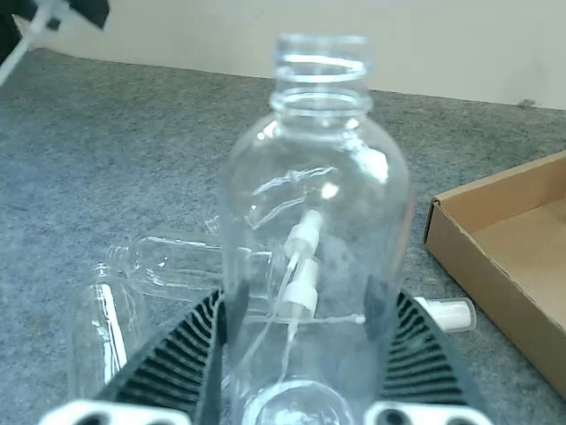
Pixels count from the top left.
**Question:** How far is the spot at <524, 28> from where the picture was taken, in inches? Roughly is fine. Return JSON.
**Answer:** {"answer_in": 14}

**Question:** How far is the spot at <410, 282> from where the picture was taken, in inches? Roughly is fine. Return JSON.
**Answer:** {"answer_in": 10}

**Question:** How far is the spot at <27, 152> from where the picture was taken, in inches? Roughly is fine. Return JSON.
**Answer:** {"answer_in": 16}

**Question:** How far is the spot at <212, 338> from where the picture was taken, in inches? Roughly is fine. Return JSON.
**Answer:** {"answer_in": 4}

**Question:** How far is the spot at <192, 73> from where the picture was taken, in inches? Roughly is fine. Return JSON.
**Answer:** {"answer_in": 21}

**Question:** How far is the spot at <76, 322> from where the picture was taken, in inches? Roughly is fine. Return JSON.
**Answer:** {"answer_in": 10}

